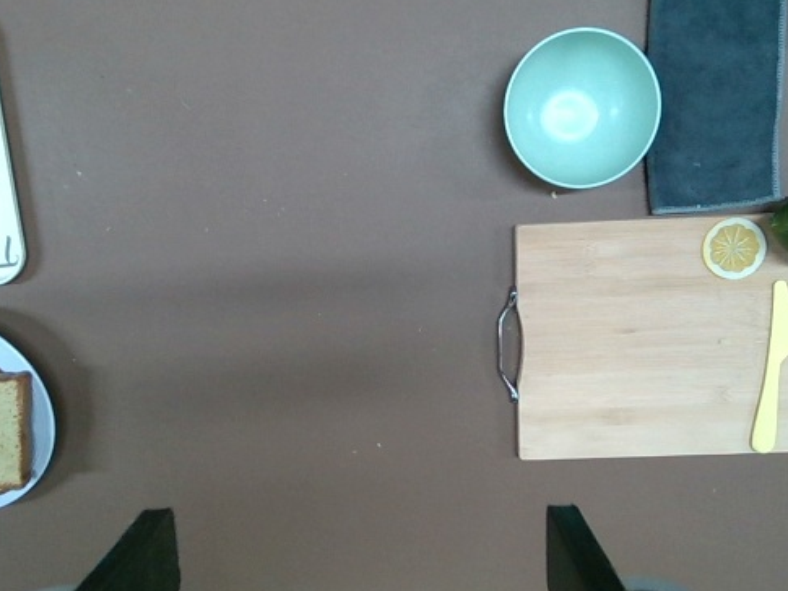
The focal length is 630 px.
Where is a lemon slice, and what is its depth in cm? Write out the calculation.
Location: (735, 244)
Edges: (702, 248), (766, 248)
Size in pixels = 766 - 702 = 64 px
Physical size ≈ 5.9 cm
Depth = focal length * physical size / size in pixels = 630 * 5.9 / 64 = 58.1 cm
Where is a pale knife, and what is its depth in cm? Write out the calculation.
Location: (782, 322)
Edges: (763, 452), (787, 287)
Size in pixels = sqrt((787 - 763)^2 + (452 - 287)^2) = 167 px
Physical size ≈ 16.6 cm
Depth = focal length * physical size / size in pixels = 630 * 16.6 / 167 = 62.6 cm
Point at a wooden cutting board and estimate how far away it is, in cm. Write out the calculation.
Location: (645, 346)
Edges: (687, 218), (693, 453)
Size in pixels = sqrt((693 - 687)^2 + (453 - 218)^2) = 235 px
Physical size ≈ 23.6 cm
Depth = focal length * physical size / size in pixels = 630 * 23.6 / 235 = 63.3 cm
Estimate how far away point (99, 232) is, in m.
0.620
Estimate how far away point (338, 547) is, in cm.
66.8
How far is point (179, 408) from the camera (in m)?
0.648
